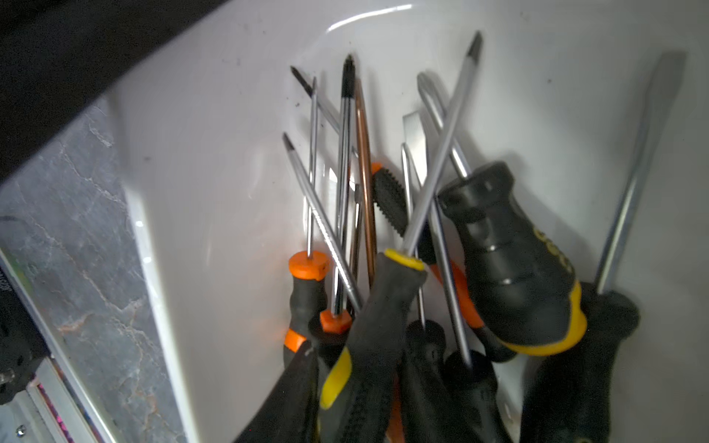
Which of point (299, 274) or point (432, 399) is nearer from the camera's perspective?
point (432, 399)

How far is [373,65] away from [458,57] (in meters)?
0.03

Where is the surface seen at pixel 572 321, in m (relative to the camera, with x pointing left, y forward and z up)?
(-0.071, 0.081, -0.032)

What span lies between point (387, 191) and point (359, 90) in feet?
0.14

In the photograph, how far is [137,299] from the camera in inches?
8.18

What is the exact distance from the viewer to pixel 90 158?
0.23 m

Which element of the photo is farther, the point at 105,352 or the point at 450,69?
the point at 105,352

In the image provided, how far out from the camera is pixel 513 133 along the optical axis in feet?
0.30

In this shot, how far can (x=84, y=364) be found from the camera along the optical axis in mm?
221

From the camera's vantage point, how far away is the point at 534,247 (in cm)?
8.3

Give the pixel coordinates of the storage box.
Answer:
[210,153]

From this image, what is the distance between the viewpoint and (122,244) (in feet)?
0.70

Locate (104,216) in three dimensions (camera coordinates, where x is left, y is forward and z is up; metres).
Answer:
(0.224, 0.221, 0.000)

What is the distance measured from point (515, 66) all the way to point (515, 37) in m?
0.01

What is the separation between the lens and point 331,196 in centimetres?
11.8

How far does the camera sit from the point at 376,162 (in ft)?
0.36

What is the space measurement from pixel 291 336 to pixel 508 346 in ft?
0.28

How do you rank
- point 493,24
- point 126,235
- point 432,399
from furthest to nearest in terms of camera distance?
point 126,235 → point 493,24 → point 432,399
